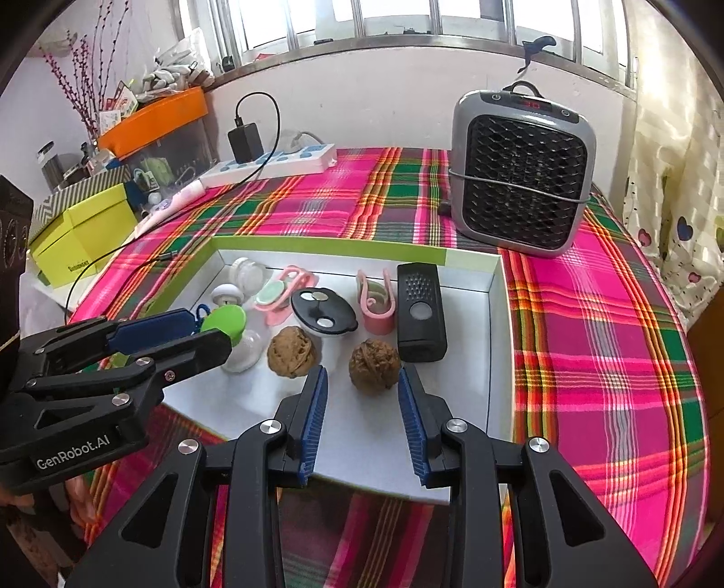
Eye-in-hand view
I'd like to know the width of the black remote.
2.6 cm.
What's the length of the vector from the black remote at (x=421, y=319) to the grey heater at (x=524, y=154)?
14.1 cm.
